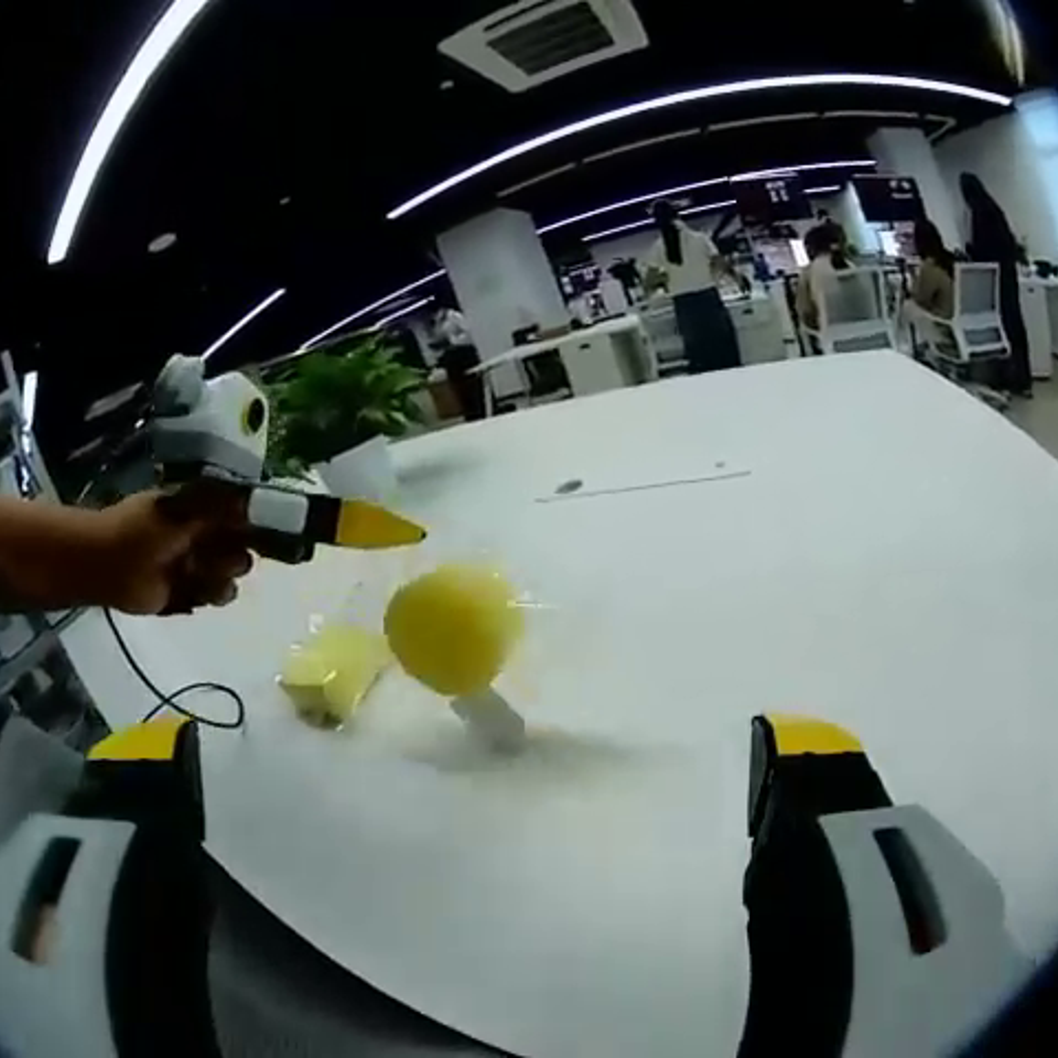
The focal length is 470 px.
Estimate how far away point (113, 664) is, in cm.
66.7
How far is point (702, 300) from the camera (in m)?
2.25
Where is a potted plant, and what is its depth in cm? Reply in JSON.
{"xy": [342, 397], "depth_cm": 81.6}
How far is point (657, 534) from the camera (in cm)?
45.0
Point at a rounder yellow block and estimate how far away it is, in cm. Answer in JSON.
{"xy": [455, 622], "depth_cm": 24.4}
